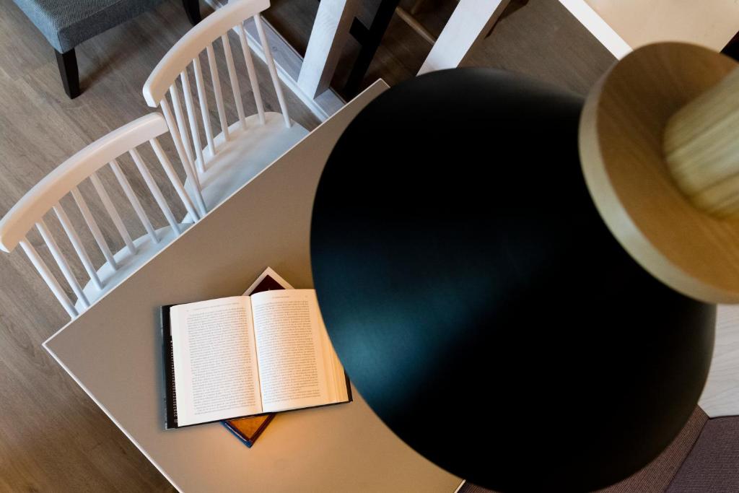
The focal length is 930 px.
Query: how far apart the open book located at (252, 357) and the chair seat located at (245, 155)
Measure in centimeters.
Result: About 53.9 centimeters.
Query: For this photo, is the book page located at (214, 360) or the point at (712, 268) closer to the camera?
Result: Going with the point at (712, 268).
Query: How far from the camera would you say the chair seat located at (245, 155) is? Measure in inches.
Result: 83.5 inches, roughly.
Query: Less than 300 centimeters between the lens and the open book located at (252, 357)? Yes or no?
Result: yes
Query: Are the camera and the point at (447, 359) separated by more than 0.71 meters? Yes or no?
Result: yes
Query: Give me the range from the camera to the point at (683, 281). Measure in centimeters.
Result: Estimated at 91.3 centimeters.
